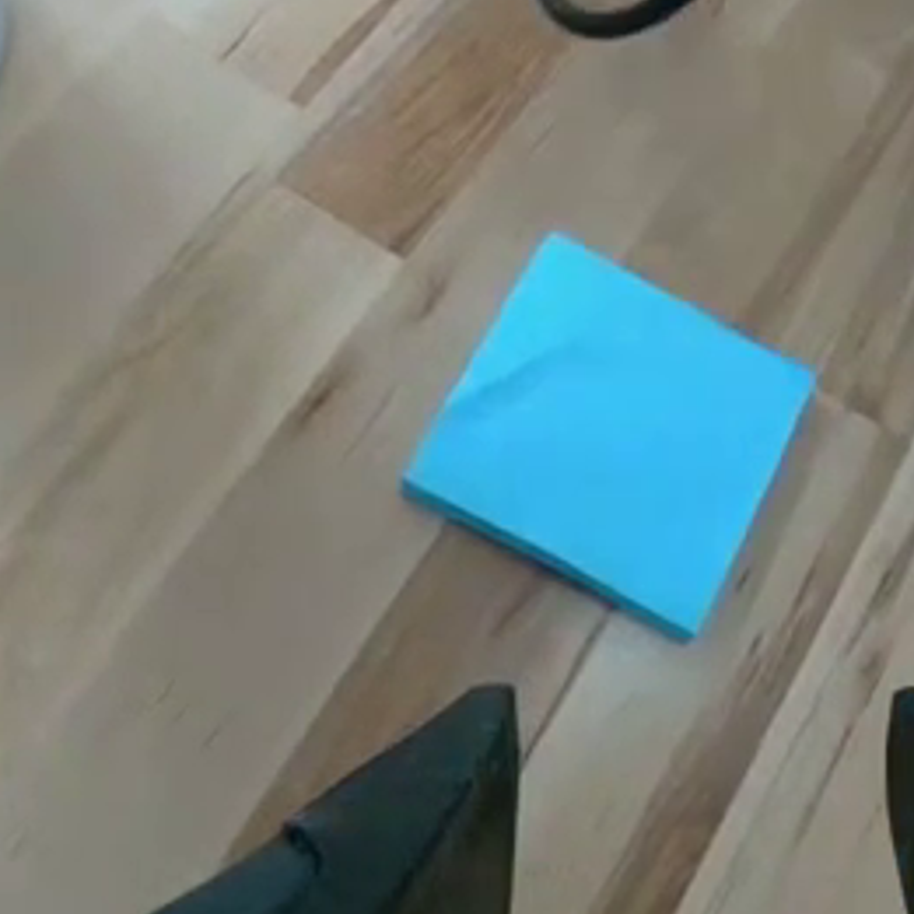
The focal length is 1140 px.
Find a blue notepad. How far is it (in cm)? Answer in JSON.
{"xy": [618, 421], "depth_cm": 27.2}
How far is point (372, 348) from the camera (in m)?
0.27
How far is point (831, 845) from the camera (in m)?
0.26
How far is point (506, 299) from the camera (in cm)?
28.5
